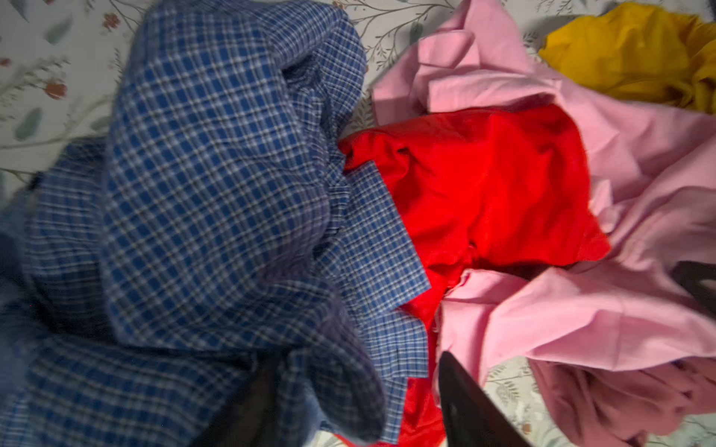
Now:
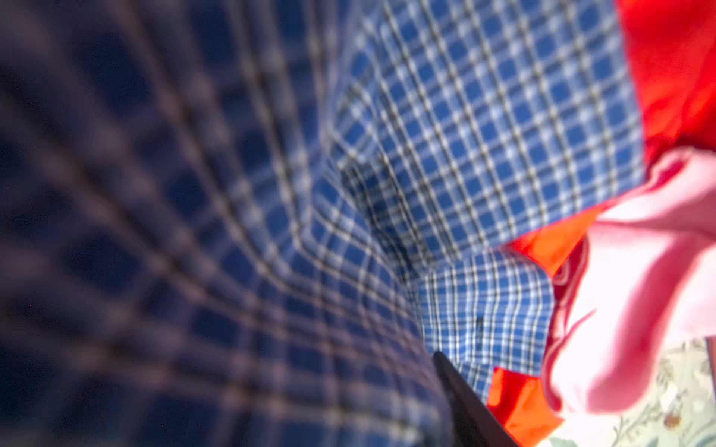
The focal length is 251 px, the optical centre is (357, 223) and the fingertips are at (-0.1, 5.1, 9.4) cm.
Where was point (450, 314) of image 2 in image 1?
[382, 349]
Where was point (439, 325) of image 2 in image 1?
[378, 356]
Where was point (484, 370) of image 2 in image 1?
[402, 382]
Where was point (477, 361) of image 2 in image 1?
[399, 376]
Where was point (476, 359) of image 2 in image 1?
[398, 375]
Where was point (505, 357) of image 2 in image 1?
[411, 370]
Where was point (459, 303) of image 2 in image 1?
[385, 341]
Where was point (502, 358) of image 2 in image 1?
[410, 371]
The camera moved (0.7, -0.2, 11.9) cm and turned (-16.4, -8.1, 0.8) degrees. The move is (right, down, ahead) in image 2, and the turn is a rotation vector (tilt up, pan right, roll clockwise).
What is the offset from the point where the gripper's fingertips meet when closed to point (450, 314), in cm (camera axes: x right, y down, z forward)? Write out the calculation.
Same point in image 1: (382, 349)
Lens distortion: small, but non-square pixels can throw off triangulation
Depth ≈ 10.4 cm
Right of the camera ≈ 3.8 cm
Down from the camera ≈ 3.5 cm
Offset = (right, down, depth) - fingertips = (3.8, 3.5, 10.4) - (-0.1, 5.1, 9.4) = (3.9, -1.6, 1.0) cm
Between the fingers? no
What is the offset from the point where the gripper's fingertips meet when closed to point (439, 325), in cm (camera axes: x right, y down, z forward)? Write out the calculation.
Same point in image 1: (378, 356)
Lens distortion: small, but non-square pixels can throw off triangulation
Depth ≈ 10.6 cm
Right of the camera ≈ 3.4 cm
Down from the camera ≈ 4.0 cm
Offset = (right, down, depth) - fingertips = (3.4, 4.0, 10.6) - (-0.1, 5.1, 9.4) = (3.5, -1.1, 1.2) cm
Between the fingers? no
